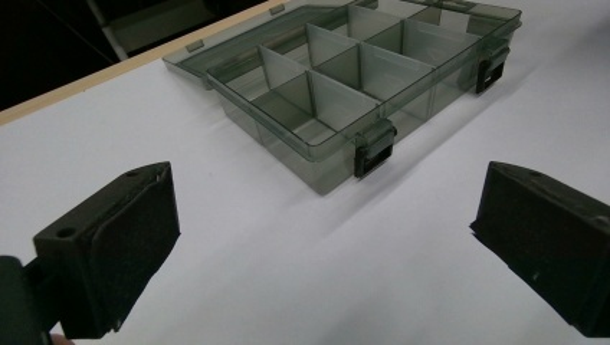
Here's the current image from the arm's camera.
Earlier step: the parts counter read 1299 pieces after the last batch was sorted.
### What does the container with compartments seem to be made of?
Translucent plastic

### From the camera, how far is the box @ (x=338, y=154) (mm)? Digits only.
169

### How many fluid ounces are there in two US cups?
Two US cups hold 16 US fluid ounces.

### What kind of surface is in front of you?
It's a plain white, flat tabletop-like surface.

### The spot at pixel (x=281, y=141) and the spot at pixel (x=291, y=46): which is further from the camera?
spot at pixel (x=291, y=46)

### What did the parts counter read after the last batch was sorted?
1299 pieces

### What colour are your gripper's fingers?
Black

